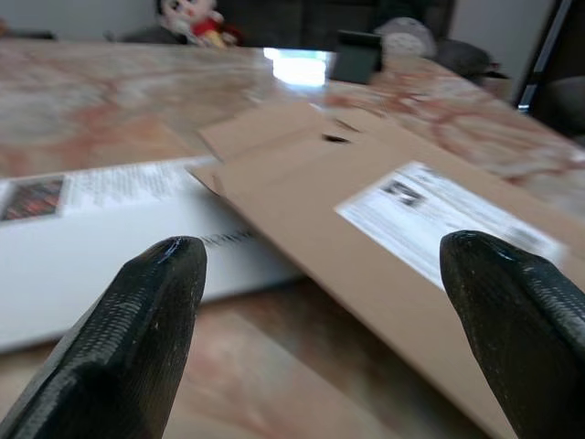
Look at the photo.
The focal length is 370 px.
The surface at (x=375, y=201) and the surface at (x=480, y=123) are 297 mm apart.
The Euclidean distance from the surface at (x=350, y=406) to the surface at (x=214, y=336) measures 64 mm.
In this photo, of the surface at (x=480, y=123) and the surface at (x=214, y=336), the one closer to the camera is the surface at (x=214, y=336).
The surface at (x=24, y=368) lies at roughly 148 mm from the camera.
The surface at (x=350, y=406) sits 140 mm from the camera.
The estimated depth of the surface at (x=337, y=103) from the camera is 457 mm.
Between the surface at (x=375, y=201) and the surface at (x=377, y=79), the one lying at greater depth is the surface at (x=377, y=79).
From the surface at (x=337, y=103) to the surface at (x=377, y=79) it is 152 mm.
